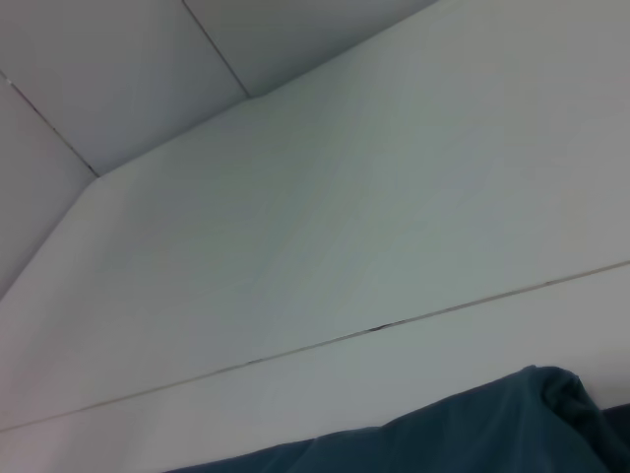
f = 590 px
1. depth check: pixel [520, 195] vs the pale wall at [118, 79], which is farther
The pale wall at [118, 79].
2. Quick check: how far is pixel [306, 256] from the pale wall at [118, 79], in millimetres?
Around 678 millimetres.
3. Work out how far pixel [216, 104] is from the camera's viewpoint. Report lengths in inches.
Around 40.7 inches.
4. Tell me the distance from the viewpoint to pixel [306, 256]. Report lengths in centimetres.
Around 53.3 centimetres.
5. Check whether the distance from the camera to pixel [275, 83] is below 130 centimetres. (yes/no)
Yes.
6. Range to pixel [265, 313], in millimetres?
Around 503 millimetres.
